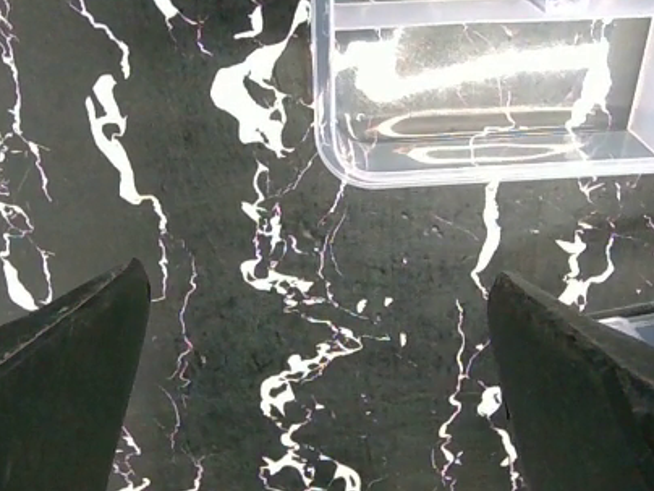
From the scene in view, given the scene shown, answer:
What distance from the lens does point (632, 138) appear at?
23.8 centimetres

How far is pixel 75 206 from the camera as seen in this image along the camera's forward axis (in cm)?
24.6

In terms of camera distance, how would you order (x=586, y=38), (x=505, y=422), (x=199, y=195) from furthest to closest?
(x=505, y=422) > (x=199, y=195) > (x=586, y=38)

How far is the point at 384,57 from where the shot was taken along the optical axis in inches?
8.66

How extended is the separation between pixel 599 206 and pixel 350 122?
111 millimetres

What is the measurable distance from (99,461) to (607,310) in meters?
0.242

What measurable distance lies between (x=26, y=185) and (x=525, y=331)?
0.645 ft

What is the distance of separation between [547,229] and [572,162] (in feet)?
0.160

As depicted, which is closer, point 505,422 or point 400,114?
point 400,114

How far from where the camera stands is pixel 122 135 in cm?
23.0

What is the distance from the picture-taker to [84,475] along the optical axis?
0.376 ft

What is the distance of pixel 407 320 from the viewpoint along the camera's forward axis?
28.9 cm

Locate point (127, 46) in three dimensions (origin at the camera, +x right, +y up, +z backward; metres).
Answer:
(-0.069, 0.068, -0.212)

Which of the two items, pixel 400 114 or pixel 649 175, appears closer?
pixel 400 114

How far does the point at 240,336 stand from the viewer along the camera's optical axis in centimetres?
28.9

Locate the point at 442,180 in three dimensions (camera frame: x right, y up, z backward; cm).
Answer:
(4.1, 2.3, -22.3)

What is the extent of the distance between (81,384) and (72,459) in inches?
0.48

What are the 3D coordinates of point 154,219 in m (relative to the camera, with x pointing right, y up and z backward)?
(-0.068, 0.010, -0.252)

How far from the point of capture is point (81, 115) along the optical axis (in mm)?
225

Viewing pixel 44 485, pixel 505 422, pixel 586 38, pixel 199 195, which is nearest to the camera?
pixel 44 485

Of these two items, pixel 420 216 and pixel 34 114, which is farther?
pixel 420 216

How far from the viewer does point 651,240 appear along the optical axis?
0.272m

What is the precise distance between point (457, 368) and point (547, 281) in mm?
61
